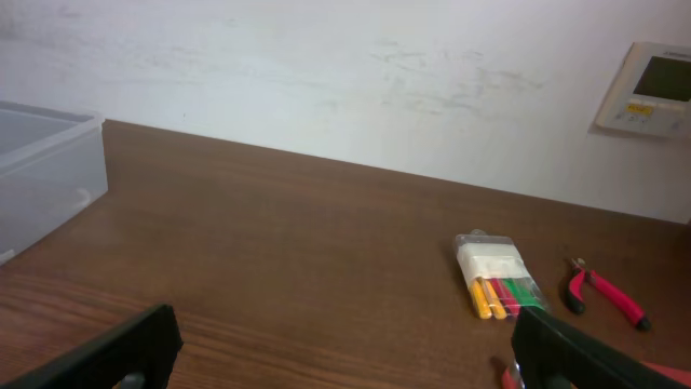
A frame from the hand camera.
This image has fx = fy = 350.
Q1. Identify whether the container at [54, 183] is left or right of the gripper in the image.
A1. left

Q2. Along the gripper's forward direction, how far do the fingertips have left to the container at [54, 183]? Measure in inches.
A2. 10 inches

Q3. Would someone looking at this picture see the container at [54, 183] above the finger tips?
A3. yes

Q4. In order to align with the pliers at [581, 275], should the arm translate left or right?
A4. right

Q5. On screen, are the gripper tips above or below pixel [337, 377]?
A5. above

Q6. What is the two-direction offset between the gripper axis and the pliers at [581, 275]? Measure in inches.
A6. right 11 inches, down 7 inches

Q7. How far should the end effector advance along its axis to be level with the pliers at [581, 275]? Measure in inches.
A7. 10 inches

